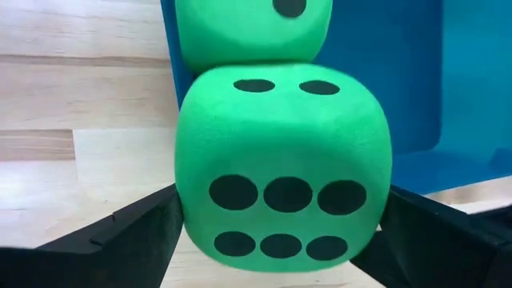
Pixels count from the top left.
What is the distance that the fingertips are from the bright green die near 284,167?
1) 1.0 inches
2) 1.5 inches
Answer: 1) 1.0 inches
